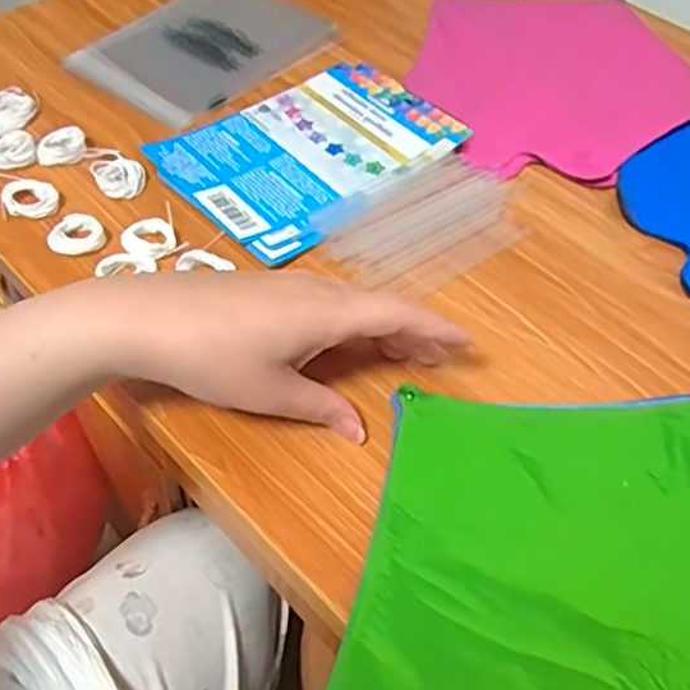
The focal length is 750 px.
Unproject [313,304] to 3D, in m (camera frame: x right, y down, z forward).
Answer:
(-0.014, -0.018, 0.342)

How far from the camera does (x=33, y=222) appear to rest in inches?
18.18

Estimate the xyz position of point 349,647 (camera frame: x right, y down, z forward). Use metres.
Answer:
(0.002, 0.127, 0.317)

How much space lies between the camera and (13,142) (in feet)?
1.611

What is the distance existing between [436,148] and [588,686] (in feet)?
1.131

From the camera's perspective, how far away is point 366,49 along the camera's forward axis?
23.61 inches

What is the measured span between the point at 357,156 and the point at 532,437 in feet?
0.764

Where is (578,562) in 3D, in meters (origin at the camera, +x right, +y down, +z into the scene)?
(0.107, 0.100, 0.352)

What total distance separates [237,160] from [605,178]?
251mm

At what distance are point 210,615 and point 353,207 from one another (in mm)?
305

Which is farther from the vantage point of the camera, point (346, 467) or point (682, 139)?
point (682, 139)

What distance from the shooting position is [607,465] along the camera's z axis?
38.1cm

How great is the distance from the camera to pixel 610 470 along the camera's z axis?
1.244ft

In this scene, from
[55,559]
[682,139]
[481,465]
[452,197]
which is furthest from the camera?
[55,559]

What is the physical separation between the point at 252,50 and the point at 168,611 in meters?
0.434

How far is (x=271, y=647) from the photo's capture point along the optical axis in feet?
1.908

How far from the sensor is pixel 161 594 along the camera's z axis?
1.743 feet

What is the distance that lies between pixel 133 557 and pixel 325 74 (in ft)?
1.288

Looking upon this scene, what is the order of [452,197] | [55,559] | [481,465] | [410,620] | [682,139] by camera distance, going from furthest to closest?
[55,559] > [682,139] > [452,197] > [481,465] > [410,620]

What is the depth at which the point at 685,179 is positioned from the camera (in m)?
0.520

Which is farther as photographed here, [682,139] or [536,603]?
[682,139]

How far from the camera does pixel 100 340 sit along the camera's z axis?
1.040 ft

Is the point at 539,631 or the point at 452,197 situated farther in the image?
the point at 452,197
